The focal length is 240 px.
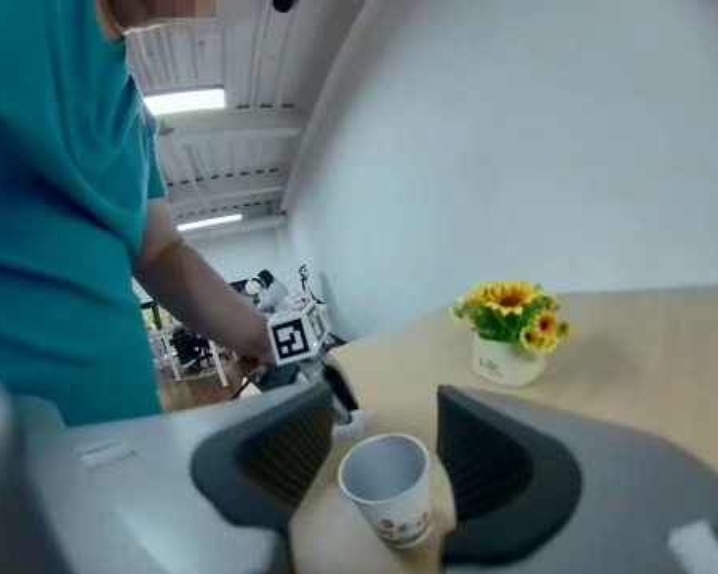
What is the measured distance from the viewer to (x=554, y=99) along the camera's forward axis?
0.478 meters

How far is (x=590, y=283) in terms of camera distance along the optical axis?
55.7 cm

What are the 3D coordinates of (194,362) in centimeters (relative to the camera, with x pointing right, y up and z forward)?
(-284.8, -130.4, 370.0)

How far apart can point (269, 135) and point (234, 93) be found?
555 mm

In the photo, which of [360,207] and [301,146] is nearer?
[360,207]

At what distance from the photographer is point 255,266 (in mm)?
4873

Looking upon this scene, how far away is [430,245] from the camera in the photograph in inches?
48.34

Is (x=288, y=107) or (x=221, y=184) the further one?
(x=221, y=184)

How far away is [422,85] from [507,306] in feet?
3.816

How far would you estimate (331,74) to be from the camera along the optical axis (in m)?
1.436

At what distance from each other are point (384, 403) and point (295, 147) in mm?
3181

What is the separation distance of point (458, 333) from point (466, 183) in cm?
66.5

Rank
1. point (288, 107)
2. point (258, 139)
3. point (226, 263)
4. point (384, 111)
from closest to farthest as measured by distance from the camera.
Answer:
point (384, 111), point (288, 107), point (258, 139), point (226, 263)

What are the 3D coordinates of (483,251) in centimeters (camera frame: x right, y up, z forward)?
(52.7, 14.8, 93.5)

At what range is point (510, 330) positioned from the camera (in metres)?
0.303

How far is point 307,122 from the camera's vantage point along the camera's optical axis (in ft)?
6.912

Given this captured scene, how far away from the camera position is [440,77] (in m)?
0.813

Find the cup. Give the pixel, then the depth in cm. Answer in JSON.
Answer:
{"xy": [386, 483], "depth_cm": 17.9}
